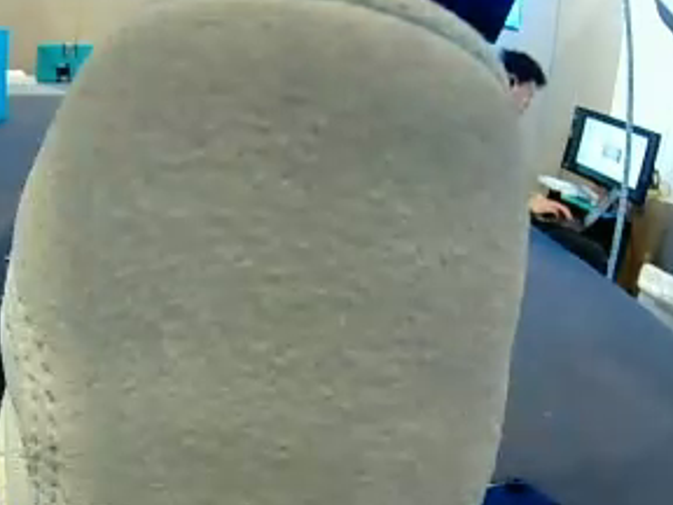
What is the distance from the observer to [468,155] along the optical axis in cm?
5.4

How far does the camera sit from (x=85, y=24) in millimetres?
2007

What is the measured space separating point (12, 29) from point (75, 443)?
8.882 feet

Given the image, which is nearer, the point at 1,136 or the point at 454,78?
the point at 454,78

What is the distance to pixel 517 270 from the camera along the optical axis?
6.1 centimetres

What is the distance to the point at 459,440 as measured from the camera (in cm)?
5.8

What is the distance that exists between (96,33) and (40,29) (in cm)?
31.0

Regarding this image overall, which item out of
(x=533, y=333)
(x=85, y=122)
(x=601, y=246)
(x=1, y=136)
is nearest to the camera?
(x=85, y=122)

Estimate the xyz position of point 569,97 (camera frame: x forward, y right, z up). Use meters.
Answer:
(2.447, 1.340, 0.838)

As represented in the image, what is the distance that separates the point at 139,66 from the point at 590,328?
13.37 inches

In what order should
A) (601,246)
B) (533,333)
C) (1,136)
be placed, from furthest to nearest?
(601,246) → (1,136) → (533,333)

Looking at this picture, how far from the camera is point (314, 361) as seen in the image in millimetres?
51

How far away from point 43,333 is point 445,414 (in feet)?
0.16

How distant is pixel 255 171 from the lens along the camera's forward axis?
0.05 metres

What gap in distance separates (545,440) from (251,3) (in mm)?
204

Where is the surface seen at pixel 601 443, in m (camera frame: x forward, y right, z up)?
(0.195, 0.130, -0.083)

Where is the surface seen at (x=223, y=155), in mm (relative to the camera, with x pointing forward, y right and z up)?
(47, -11, 10)

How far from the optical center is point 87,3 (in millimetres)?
1970

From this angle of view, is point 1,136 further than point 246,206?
Yes

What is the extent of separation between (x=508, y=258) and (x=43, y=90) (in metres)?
2.00

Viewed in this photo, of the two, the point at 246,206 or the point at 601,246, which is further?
the point at 601,246

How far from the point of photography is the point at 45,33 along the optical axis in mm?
1981

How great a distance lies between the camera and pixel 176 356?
0.05 meters
